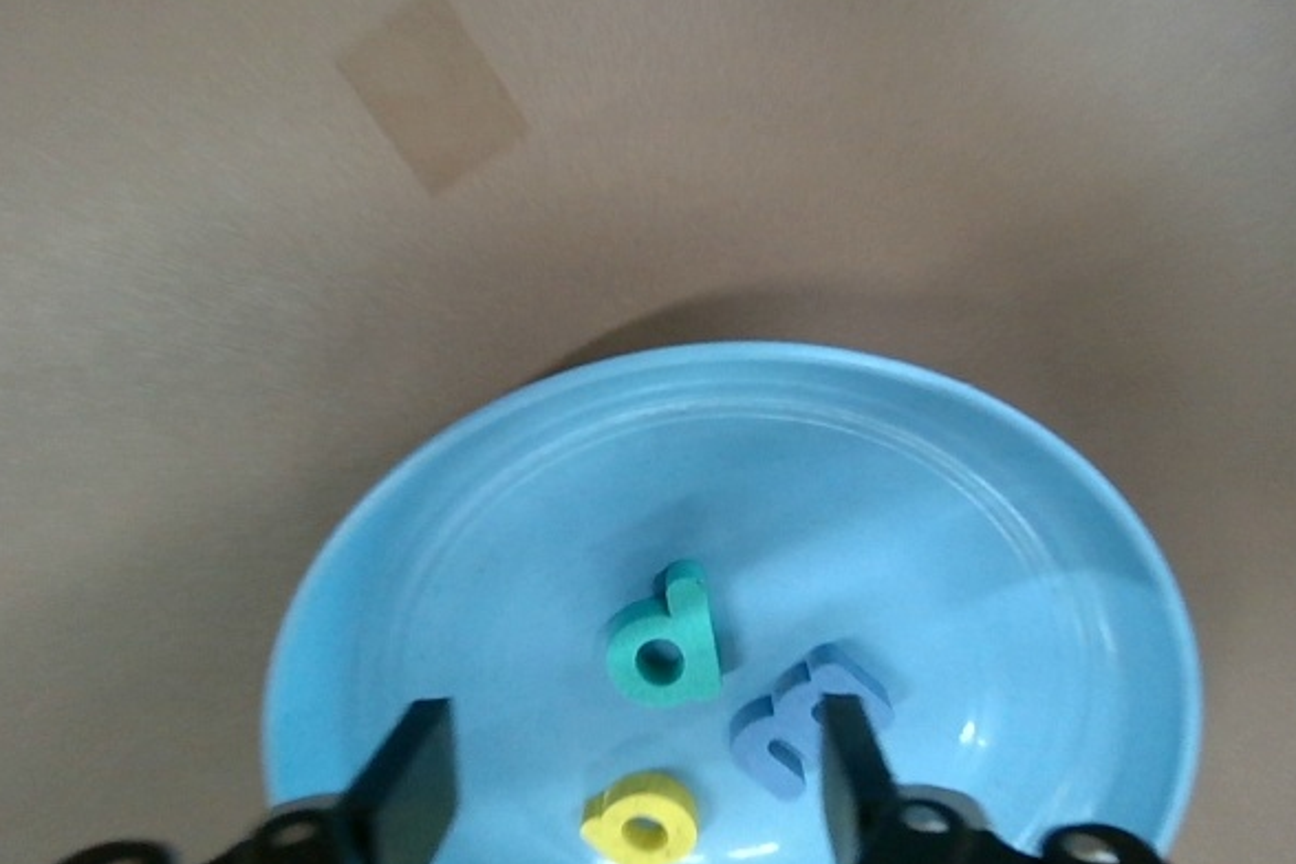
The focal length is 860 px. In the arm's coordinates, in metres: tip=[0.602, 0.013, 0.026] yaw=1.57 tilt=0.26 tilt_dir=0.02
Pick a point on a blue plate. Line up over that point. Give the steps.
Blue plate: pixel (730, 598)
Spot straight below the gripper: (643, 657)
Offset right in the picture ≈ 0.020 m
Offset up in the picture ≈ 0.011 m
Picture right, in the arm's axes = (cos(yaw), sin(yaw)) = (cos(1.57), sin(1.57)) = (0.001, 1.000)
Picture up, in the arm's axes = (-sin(yaw), cos(yaw)) = (-1.000, 0.001)
Move = offset right × picture right + offset up × picture up = 0.020 × (0.001, 1.000) + 0.011 × (-1.000, 0.001) = (-0.011, 0.020) m
New position = tip + move = (0.602, 0.013) + (-0.011, 0.020) = (0.591, 0.033) m
Length of the move = √((-0.011)² + 0.020²) = 0.023 m
Lined up before the move (within 0.02 m)? 0.023 ≥ 0.02, so no
